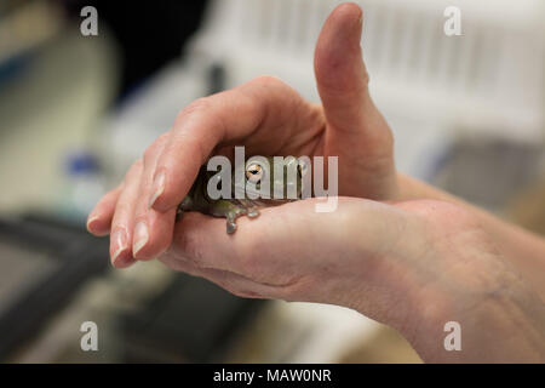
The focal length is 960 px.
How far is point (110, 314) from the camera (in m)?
0.660
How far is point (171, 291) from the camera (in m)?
0.664
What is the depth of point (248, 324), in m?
0.662
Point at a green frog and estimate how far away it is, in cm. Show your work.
Location: (246, 190)
Opposite edges: (178, 207), (303, 175)
Span in the image = √((303 - 178)² + (207 - 175)²) = 129 px
True span ≈ 6.2 cm
Depth = focal length × true span / span in the image = 960 × 6.2 / 129 = 46.1 cm
